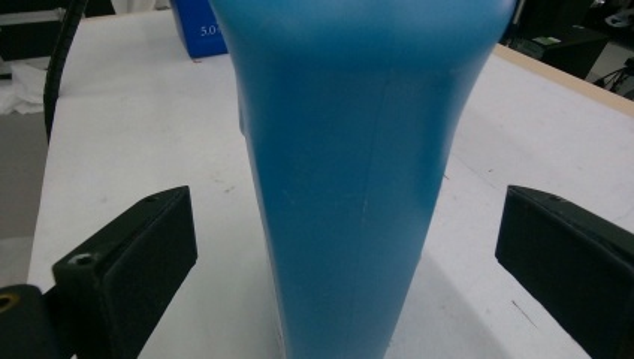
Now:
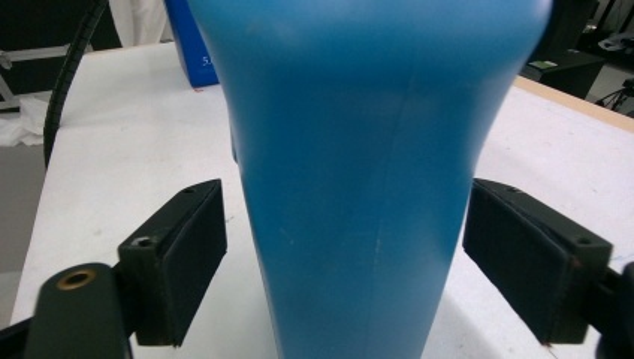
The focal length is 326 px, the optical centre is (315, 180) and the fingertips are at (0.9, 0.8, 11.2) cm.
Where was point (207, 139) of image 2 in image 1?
[205, 111]
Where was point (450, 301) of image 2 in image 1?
[437, 267]
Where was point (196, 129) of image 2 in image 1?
[195, 101]
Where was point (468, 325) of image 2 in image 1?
[452, 289]
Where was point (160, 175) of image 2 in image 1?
[161, 146]
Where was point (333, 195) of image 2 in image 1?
[328, 166]
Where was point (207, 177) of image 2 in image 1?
[206, 148]
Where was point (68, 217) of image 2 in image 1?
[74, 185]
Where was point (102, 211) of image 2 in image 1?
[106, 180]
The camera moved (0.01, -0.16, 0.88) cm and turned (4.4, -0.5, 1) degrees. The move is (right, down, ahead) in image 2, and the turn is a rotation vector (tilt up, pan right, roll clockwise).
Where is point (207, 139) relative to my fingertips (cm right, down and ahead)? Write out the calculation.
Match in image 1: (205, 111)
Lens distortion: small
With the camera's turn undone = (205, 111) rotated by (-4.4, 0.5, -1) degrees = (209, 139)
Parallax in x = 209 - 207 = 2 px, too small to triangulate
Estimated depth ≈ 31.0 cm
Right of the camera ≈ -10.4 cm
Down from the camera ≈ -3.8 cm
Offset = (right, down, depth) - fingertips = (-10.4, -3.8, 31.0) - (0.9, 0.8, 11.2) = (-11.3, -4.6, 19.8) cm
If I closed now, would that point be between the fingertips? no
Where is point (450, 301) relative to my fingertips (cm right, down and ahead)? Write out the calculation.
Match in image 1: (437, 267)
Lens distortion: small
With the camera's turn undone = (437, 267) rotated by (-4.4, 0.5, -1) degrees = (445, 293)
Parallax in y = 293 - 301 = -8 px, too small to triangulate
Estimated depth ≈ 17.9 cm
Right of the camera = (x - centre x) * depth / focal length = (450 - 315) * 17.9 / 326 = 7.4 cm
Down from the camera = (y - centre y) * depth / focal length = (301 - 180) * 17.9 / 326 = 6.6 cm
Offset = (right, down, depth) - fingertips = (7.4, 6.6, 17.9) - (0.9, 0.8, 11.2) = (6.5, 5.8, 6.7) cm
If I closed now, would that point be between the fingertips? no
